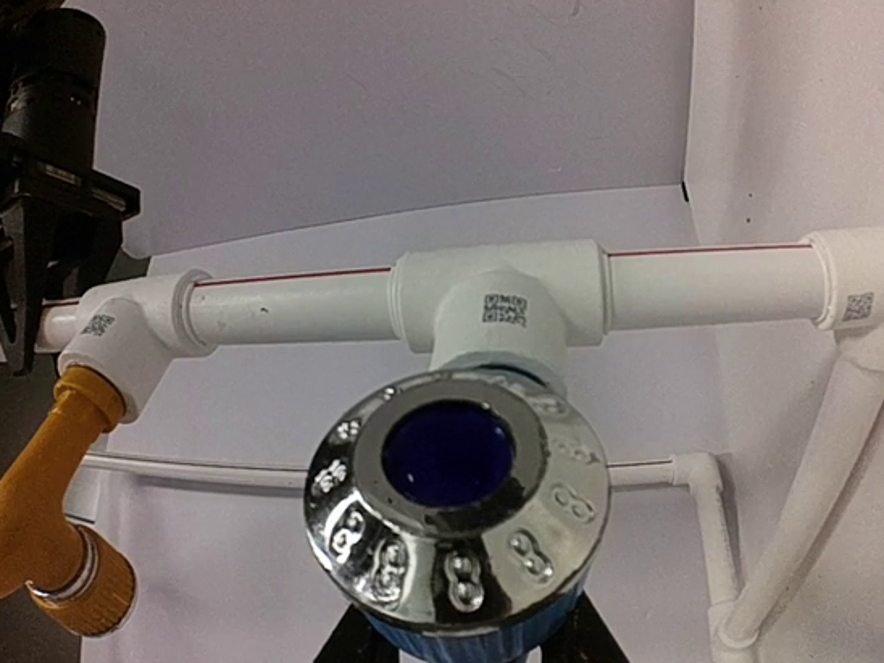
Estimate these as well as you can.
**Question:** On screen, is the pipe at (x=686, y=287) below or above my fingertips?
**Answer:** In the picture, the pipe at (x=686, y=287) is above the fingertips.

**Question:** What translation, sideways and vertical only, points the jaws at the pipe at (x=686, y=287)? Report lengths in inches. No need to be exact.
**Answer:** Right by 2 inches, up by 1 inch.

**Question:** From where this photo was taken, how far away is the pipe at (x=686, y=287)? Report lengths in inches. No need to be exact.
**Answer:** 6 inches.

